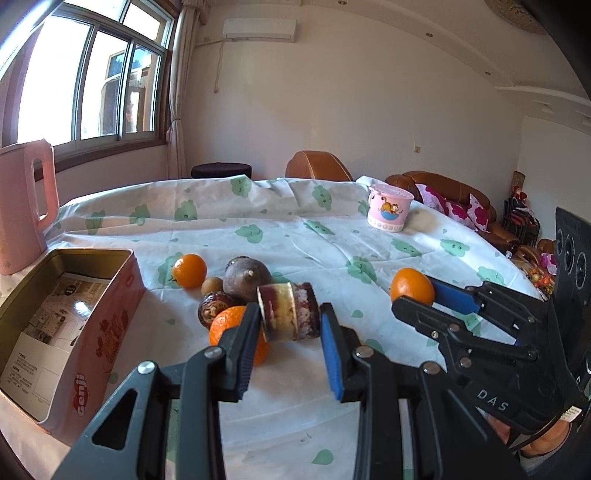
real distance the large purple-brown round fruit located at 246,274 to the short cane segment located at 289,312 (cm) = 9.1
real distance the point at 330,140 to the tablecloth located at 369,243 (cm) = 228.2
real distance the small brown round fruit located at 211,286 to the point at 252,187 (cm) = 28.4
real distance the point at 137,151 to the cartoon cup located at 389,208 (cm) = 192.6
real distance the point at 456,138 to the point at 292,121 (cm) = 232.8
real distance the point at 440,363 to the point at 318,132 (cm) = 251.1
depth to the cartoon cup located at 389,208 (cm) = 41.8
